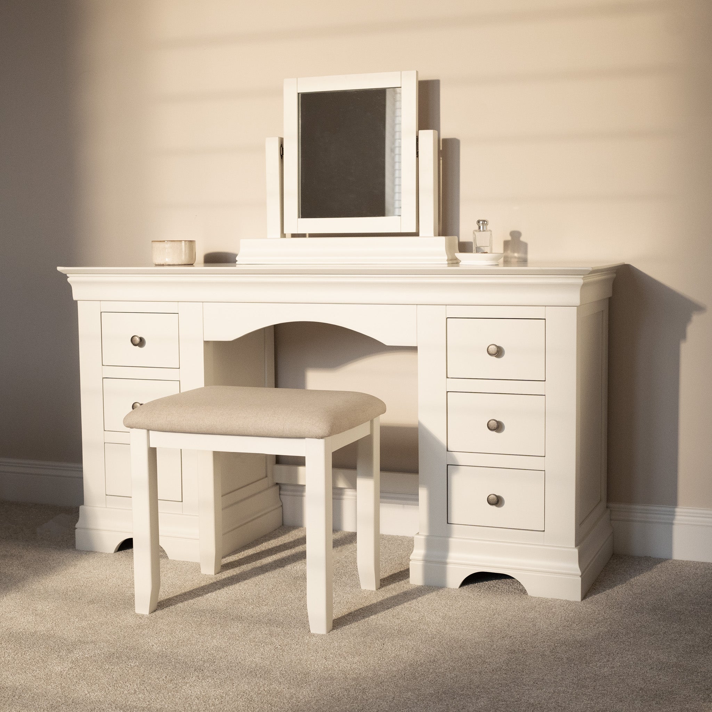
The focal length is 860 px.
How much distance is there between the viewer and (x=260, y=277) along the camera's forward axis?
219cm

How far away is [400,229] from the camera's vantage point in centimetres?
243

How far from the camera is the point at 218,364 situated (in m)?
2.38

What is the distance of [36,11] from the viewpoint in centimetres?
285

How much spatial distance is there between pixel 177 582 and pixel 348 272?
0.90m

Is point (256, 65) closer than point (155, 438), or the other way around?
point (155, 438)

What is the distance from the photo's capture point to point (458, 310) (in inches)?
81.3

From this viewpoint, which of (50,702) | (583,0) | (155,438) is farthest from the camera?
(583,0)

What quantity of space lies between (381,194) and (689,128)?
85cm

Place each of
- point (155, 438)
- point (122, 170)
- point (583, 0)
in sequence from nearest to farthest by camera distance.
point (155, 438) < point (583, 0) < point (122, 170)

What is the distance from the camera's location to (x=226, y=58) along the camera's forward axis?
268 centimetres

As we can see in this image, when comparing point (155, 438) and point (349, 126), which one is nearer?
point (155, 438)

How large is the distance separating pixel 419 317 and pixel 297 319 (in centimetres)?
32

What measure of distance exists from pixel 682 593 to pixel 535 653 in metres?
0.55

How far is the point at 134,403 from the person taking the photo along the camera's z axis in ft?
7.75

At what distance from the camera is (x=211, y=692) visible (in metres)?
1.58

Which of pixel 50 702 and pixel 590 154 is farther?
pixel 590 154

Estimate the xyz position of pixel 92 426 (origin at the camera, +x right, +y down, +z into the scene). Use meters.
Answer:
(-0.75, 0.20, 2.43)

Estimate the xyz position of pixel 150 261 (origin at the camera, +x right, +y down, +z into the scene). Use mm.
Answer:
(-677, -312, 2820)

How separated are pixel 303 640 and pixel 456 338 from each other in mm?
783

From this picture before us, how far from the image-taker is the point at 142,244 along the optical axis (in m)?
2.84

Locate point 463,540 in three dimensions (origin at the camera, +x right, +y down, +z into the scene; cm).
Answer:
(27, 46, 212)

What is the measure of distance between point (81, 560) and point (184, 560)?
0.94ft
